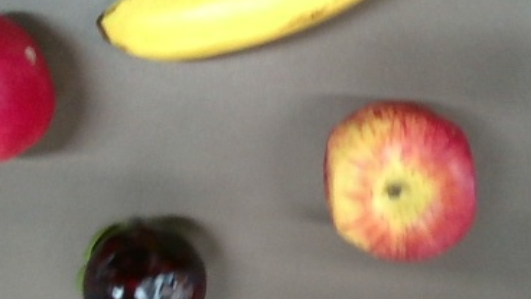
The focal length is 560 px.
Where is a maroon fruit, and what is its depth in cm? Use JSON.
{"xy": [145, 275], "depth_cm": 26.4}
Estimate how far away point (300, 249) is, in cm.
30.9
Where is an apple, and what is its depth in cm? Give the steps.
Location: (400, 174)
Endpoints: (400, 101), (400, 260)
Apparent size = 260 - 101 = 159 px
True size ≈ 6.9 cm
Distance = focal length * true size / apparent size = 560 * 6.9 / 159 = 24.3 cm
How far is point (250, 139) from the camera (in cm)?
29.5
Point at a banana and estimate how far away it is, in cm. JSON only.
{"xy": [240, 7], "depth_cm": 24.3}
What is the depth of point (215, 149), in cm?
29.7
